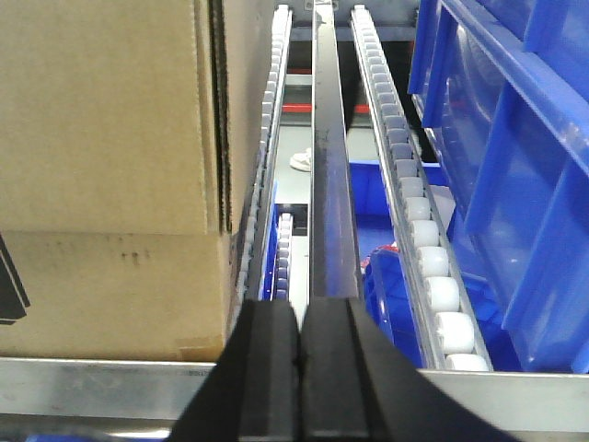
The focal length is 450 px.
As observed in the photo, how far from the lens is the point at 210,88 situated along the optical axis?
191 millimetres

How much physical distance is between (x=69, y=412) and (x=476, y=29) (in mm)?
397

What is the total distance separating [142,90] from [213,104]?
2.9 centimetres

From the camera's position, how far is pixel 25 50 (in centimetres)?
17.8

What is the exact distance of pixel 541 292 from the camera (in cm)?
28.8

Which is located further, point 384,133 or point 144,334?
point 384,133

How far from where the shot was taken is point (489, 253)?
14.96 inches

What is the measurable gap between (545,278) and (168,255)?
224 millimetres

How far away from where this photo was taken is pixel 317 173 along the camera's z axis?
46.9cm

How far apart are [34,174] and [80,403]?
0.161 metres

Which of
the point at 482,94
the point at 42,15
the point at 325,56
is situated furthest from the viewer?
the point at 325,56

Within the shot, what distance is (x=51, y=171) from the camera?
0.203 meters

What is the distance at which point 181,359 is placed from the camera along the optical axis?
294 mm

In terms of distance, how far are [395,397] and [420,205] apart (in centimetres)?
40.9

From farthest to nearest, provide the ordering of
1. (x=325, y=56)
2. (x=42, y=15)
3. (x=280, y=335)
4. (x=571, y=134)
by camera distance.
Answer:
(x=325, y=56) → (x=571, y=134) → (x=42, y=15) → (x=280, y=335)

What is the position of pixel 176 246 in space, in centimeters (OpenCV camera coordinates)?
(-6.2, 2.1, 24.0)

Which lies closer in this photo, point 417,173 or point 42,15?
point 42,15

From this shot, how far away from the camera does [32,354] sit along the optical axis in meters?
0.292

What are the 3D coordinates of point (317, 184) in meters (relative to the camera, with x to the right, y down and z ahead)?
(0.022, -0.021, 0.455)

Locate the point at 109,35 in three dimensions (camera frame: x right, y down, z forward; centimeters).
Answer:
(-7.0, -6.5, 17.5)

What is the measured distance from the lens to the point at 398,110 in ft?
2.051

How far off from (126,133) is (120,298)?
0.113 m

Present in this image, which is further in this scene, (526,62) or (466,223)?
(466,223)
